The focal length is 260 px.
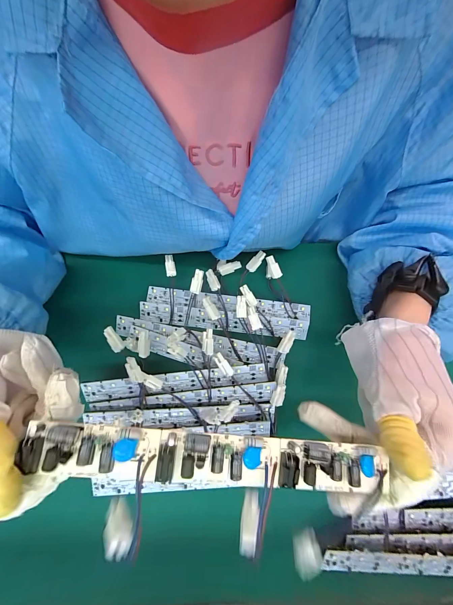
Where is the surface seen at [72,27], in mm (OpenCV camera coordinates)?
(-80, -142, 135)

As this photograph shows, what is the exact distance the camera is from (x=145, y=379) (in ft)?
0.818

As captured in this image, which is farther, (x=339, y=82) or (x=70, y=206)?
(x=70, y=206)

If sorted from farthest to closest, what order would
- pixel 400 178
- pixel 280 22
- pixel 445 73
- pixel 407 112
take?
pixel 400 178, pixel 407 112, pixel 445 73, pixel 280 22

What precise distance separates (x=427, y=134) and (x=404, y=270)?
106 millimetres

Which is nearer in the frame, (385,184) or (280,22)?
(280,22)

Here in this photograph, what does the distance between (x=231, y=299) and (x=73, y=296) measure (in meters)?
0.185

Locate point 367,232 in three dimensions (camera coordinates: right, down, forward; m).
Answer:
(0.156, -0.077, 0.288)

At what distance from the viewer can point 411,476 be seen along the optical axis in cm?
13.0

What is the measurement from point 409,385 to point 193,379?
0.188 metres

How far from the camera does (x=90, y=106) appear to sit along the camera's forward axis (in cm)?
15.0

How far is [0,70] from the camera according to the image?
0.550 ft

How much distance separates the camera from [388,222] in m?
0.270

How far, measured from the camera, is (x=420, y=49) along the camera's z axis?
0.549ft

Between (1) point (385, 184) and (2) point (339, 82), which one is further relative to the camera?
(1) point (385, 184)

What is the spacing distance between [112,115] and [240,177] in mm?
95

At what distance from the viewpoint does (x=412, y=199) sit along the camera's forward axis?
0.278 metres

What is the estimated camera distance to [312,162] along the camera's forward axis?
19.6 cm

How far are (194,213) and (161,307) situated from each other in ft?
0.409

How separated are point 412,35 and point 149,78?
0.511ft

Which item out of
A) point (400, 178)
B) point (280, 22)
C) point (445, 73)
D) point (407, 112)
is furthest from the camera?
point (400, 178)

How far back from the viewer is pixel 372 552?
229 mm

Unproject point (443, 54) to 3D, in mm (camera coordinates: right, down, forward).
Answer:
(142, -162, 170)
